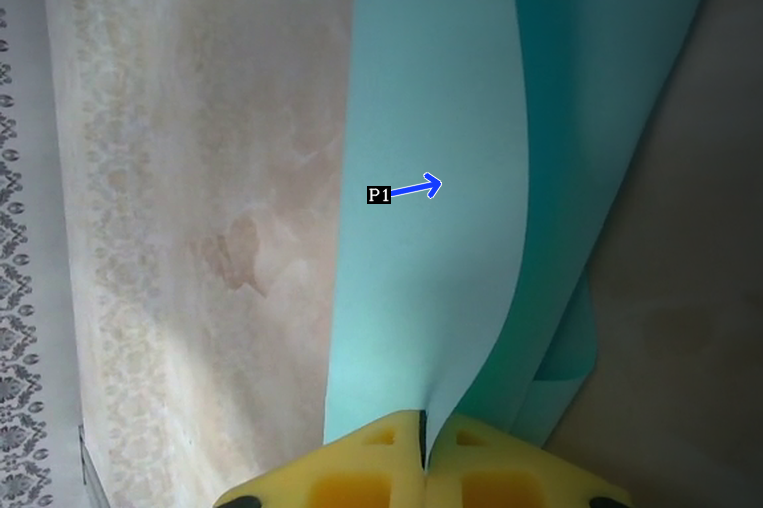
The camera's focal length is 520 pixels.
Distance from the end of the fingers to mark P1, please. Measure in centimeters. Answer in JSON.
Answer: {"estimate_cm": 4.6}
